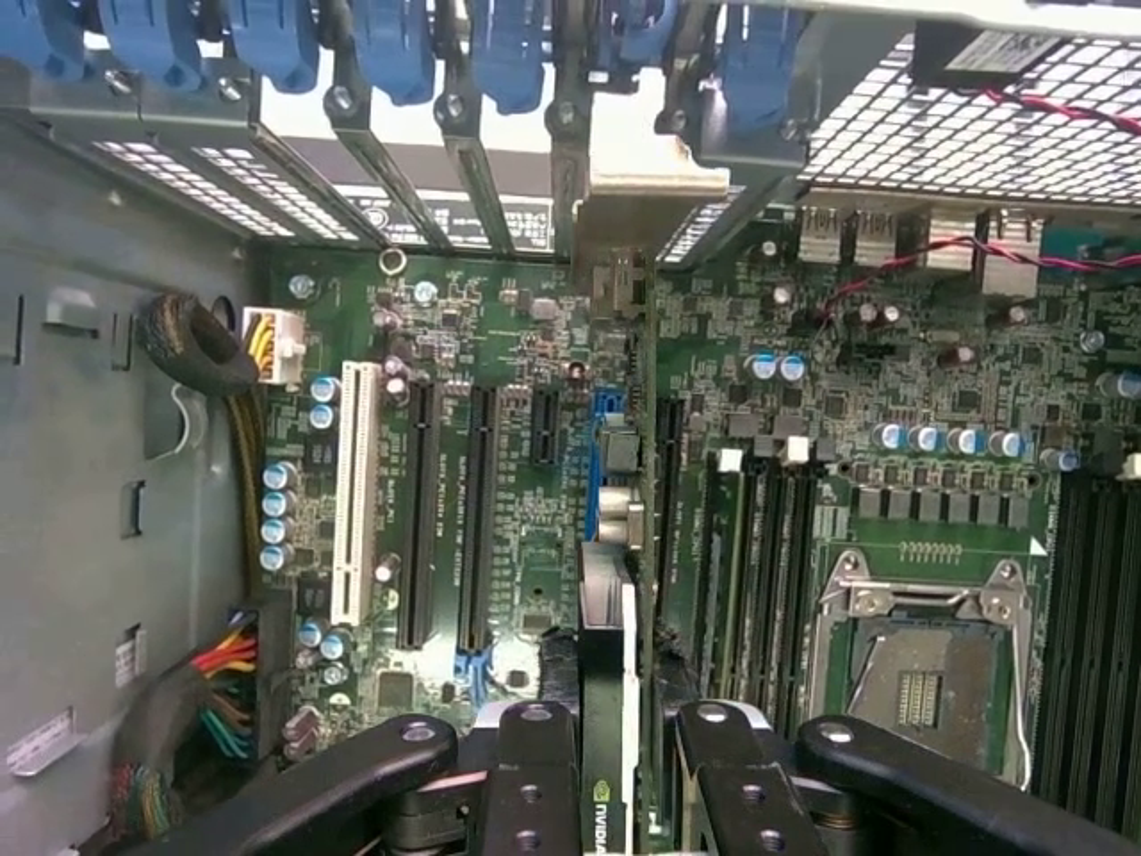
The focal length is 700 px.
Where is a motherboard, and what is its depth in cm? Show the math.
Pixel: (849, 471)
Endpoints: (275, 463), (1056, 513)
Span in pixels = sqrt((1056 - 275)**2 + (513 - 463)**2) = 783 px
Real span ~ 26.9 cm
Distance = focal length * real span / span in pixels = 700 * 26.9 / 783 = 24.0 cm
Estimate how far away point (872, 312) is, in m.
0.225
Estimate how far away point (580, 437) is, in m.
0.239
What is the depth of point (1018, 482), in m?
0.241
